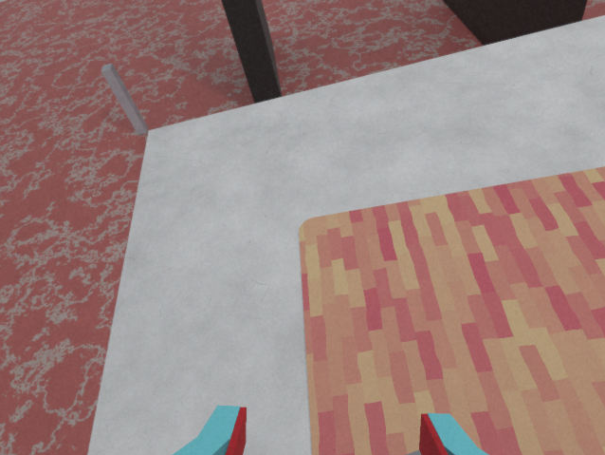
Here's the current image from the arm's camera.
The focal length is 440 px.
[INFO] distance to pixel (65, 350) minus distance to pixel (573, 454): 1.1 meters
[INFO] farther target (pixel (556, 366), pixel (100, 93)): Pixel (100, 93)
[INFO] which farther pixel (0, 134) vs pixel (83, 262): Pixel (0, 134)
[INFO] range pixel (100, 93) to pixel (0, 134): 0.5 meters
[INFO] 3D dist pixel (556, 366) to pixel (65, 350): 1.4 meters
[INFO] 3D distance between pixel (83, 262) and pixel (573, 454): 1.6 meters
